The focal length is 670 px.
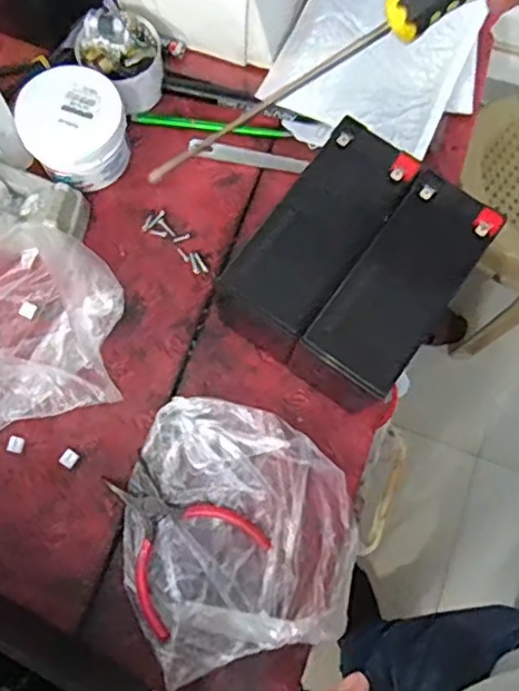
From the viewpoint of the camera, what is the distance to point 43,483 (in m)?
0.475

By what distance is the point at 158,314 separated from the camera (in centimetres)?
50.7

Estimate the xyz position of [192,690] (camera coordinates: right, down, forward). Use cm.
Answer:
(-4.5, 22.8, 44.5)

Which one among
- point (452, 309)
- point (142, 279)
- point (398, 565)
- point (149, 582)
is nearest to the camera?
point (149, 582)

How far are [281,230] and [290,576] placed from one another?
0.235m

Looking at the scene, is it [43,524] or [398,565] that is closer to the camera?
[43,524]

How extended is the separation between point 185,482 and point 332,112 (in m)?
0.311

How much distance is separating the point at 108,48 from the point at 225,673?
45.4cm

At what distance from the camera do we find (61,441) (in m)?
0.481

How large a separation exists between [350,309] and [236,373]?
120 millimetres

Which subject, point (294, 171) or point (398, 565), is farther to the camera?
point (398, 565)

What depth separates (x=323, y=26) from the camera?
0.550 meters

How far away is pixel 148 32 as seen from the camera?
515mm

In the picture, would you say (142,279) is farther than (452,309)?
No

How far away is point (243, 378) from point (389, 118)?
0.240 meters

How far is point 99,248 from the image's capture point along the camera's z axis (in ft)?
1.699

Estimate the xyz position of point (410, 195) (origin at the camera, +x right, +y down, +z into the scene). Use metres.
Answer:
(0.099, -0.099, 0.438)

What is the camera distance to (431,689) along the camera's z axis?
67.0 cm

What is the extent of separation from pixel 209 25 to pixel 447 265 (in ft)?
0.901

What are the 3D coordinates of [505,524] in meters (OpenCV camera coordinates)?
(0.485, 0.354, 1.347)

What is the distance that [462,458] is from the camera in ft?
4.477

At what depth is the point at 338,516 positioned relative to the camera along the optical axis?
0.477 meters

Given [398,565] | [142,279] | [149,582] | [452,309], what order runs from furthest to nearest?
[452,309] > [398,565] > [142,279] > [149,582]
